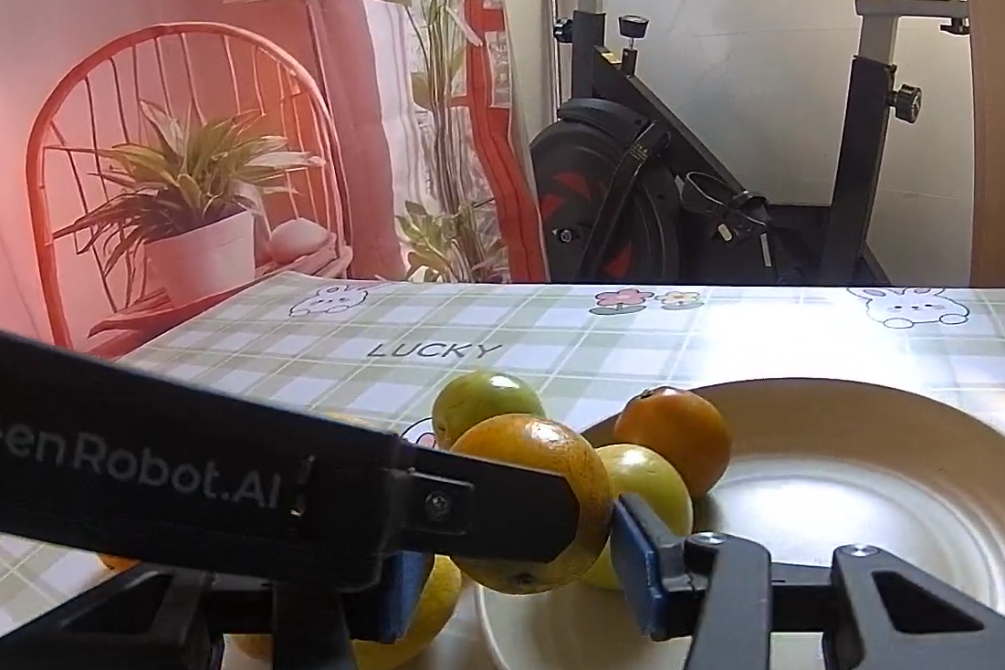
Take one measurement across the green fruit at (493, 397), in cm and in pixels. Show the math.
Actual span ≈ 4.3 cm
Edges: (432, 420), (529, 385)
Span in pixels = √((529 - 432)² + (420 - 385)²) = 103 px
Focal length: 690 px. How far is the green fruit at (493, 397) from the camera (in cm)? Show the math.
Distance = focal length · actual span / span in pixels = 690 · 4.3 / 103 = 28.8 cm
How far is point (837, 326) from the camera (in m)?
0.365
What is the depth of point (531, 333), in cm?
42.9
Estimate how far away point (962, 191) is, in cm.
100.9
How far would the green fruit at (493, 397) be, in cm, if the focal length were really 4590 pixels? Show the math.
Distance = focal length · actual span / span in pixels = 4590 · 4.3 / 103 = 191.6 cm
